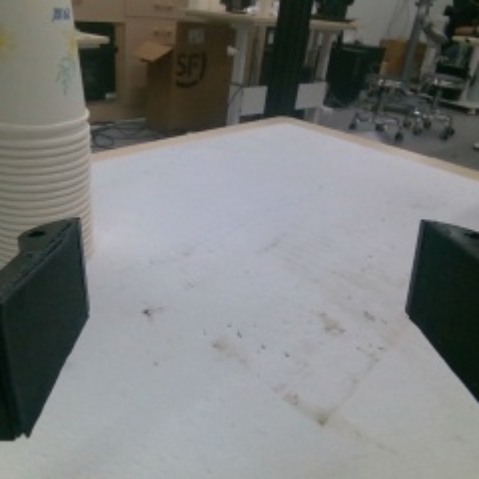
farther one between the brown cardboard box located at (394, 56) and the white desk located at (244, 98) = The brown cardboard box.
